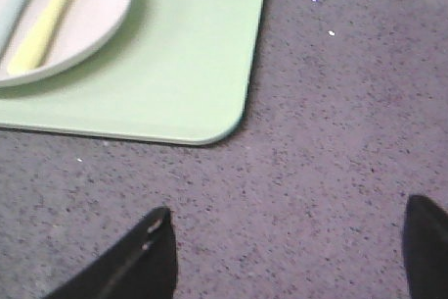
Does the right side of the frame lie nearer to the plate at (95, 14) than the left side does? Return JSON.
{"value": "no"}
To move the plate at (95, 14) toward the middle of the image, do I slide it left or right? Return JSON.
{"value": "right"}
